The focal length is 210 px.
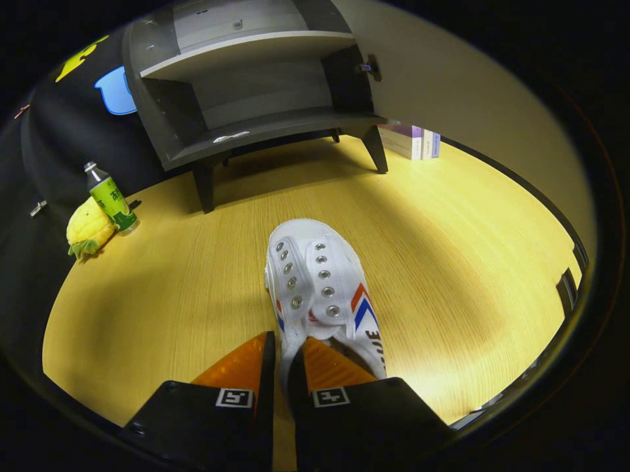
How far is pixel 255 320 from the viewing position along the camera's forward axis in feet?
0.599

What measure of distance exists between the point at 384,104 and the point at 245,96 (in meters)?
0.356

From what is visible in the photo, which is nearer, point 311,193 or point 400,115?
point 400,115

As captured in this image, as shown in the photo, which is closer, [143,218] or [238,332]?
[238,332]

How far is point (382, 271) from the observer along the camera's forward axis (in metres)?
0.217

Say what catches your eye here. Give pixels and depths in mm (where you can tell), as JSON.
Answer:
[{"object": "green bottle", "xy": [111, 200], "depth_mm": 269}, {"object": "grey shoe cabinet", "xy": [252, 124]}, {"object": "yellow pineapple toy", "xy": [87, 229]}, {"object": "white canvas shoe", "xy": [318, 275]}, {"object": "wooden table", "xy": [449, 249], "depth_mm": 229}]

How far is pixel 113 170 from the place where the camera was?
418 mm

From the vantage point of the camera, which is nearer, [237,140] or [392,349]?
[392,349]

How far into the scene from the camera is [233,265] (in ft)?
0.779

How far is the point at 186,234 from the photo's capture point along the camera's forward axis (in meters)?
0.294

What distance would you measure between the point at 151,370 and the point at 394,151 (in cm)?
63.0

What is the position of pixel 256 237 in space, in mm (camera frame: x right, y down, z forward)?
(-76, 2, 271)

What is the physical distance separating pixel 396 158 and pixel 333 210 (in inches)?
10.19

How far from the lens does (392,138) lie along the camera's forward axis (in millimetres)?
442

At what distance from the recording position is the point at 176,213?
1.153 ft

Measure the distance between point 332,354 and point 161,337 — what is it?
190 mm

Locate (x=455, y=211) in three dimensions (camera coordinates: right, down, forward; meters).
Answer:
(0.219, -0.045, 0.280)

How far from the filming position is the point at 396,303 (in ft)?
0.614
